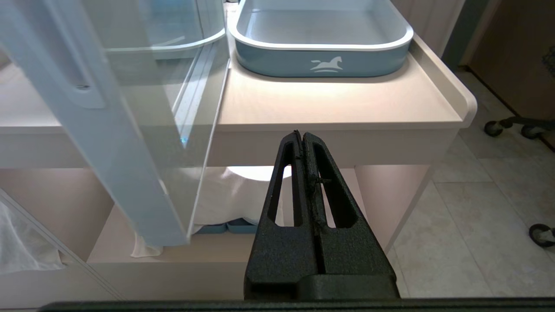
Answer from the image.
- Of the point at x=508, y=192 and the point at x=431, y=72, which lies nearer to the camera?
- The point at x=431, y=72
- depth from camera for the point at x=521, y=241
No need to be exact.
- Around 126 cm
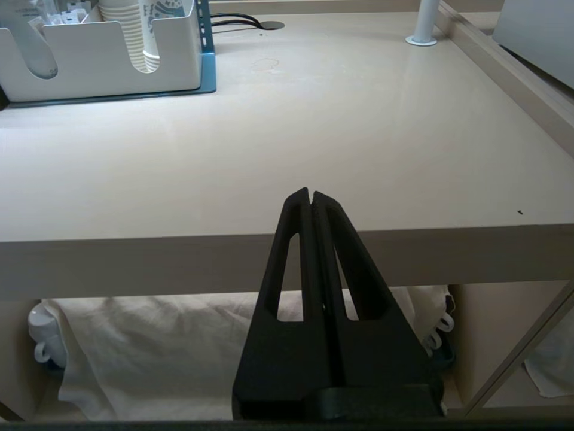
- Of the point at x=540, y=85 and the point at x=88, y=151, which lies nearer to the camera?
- The point at x=88, y=151
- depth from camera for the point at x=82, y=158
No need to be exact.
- Around 45 cm
